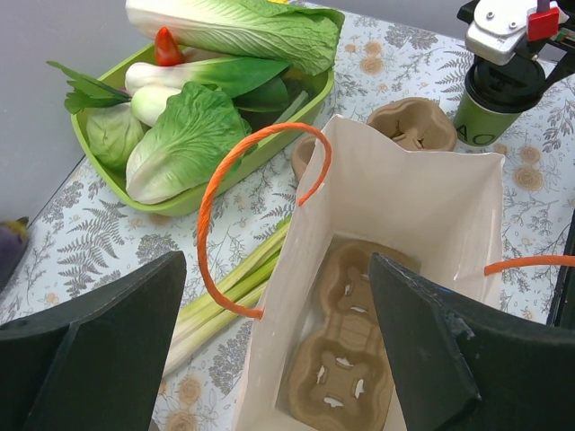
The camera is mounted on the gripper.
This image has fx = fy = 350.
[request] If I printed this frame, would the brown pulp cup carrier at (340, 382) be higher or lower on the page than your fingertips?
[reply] In the frame, the brown pulp cup carrier at (340, 382) appears lower than the fingertips.
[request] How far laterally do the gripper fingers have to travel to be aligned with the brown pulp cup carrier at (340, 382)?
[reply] My estimate is 71 mm right.
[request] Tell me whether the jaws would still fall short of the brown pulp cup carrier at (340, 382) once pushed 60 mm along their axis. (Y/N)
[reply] N
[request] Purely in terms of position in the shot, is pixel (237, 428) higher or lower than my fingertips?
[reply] Pixel (237, 428) is lower in the shot.
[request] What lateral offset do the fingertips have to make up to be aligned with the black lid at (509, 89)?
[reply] 271 mm right, roughly.
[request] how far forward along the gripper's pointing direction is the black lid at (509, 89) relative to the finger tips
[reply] Estimated 302 mm.
